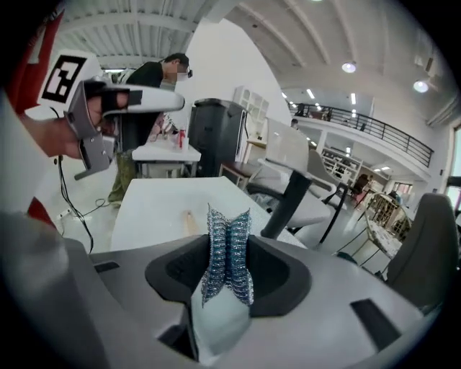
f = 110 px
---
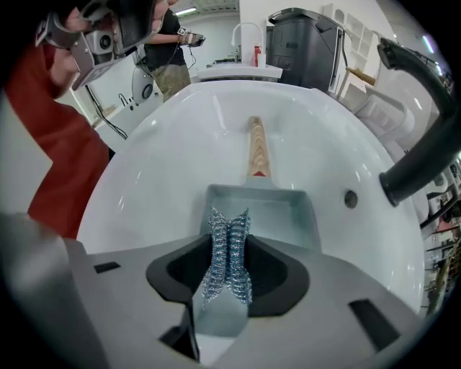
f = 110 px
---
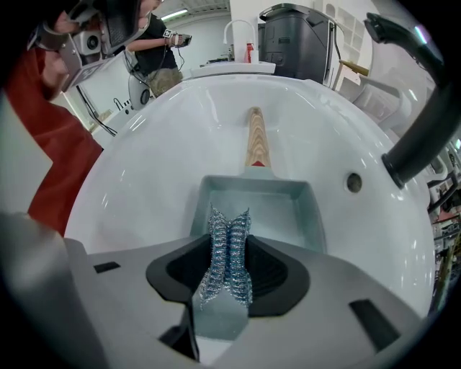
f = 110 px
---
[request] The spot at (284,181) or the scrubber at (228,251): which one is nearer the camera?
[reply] scrubber at (228,251)
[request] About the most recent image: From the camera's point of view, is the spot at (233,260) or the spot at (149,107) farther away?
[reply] spot at (149,107)
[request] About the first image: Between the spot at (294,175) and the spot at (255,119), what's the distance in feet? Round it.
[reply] 9
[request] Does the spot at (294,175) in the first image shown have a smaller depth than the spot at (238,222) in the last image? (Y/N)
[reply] N
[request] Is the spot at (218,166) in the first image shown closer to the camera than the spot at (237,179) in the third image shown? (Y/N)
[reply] N
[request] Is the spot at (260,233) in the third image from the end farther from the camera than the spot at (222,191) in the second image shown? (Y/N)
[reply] Y
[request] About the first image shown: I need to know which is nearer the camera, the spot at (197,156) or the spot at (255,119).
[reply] spot at (197,156)
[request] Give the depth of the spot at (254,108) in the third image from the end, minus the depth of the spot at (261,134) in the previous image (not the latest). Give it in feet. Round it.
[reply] 7
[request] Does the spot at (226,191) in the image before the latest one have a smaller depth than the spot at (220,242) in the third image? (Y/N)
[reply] N
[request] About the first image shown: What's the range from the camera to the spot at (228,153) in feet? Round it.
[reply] 4
